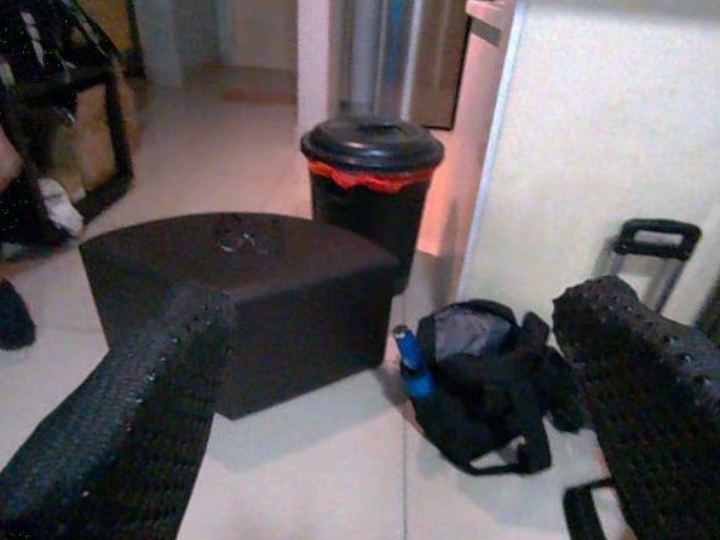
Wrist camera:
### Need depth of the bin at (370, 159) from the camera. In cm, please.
about 105.3 centimetres

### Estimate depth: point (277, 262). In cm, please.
about 88.5 centimetres

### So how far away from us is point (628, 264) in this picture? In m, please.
about 0.999 metres

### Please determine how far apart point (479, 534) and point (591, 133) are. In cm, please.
about 71.8 centimetres

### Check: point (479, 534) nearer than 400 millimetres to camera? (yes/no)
no

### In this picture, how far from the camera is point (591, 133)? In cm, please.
about 87.5 centimetres

